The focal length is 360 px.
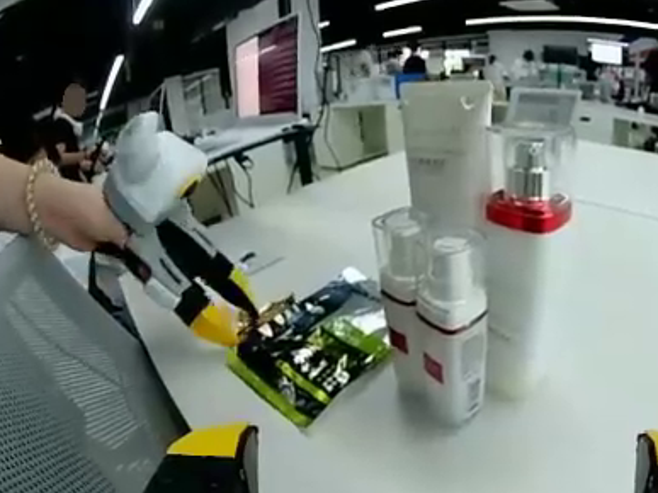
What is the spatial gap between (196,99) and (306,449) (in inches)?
204.28

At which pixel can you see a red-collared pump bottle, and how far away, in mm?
(522, 269), 152 mm

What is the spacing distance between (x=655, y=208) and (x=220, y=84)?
16.633ft

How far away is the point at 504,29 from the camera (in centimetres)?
418.2

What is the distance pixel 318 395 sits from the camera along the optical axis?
238 millimetres

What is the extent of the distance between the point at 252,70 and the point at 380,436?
89.4cm

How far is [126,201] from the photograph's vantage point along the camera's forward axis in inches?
9.96

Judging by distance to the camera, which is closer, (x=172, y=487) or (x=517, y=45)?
(x=172, y=487)

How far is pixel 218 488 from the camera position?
0.236 ft

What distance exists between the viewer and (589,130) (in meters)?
1.755

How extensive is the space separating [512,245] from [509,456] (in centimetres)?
12.2

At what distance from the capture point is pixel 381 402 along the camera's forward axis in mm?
224

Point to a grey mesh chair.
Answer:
(22, 439)

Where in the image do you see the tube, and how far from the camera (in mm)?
(449, 158), 174 mm

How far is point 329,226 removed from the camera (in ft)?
1.742

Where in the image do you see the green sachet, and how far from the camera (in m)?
(315,345), 0.285 m

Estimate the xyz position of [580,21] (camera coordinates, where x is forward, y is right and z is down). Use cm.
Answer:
(343.8, 326.3, -340.3)

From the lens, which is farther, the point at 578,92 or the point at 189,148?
the point at 578,92

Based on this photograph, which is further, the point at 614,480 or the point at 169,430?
the point at 169,430

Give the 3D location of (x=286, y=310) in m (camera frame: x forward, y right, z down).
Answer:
(0.341, -0.042, 0.060)

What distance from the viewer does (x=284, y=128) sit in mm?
732
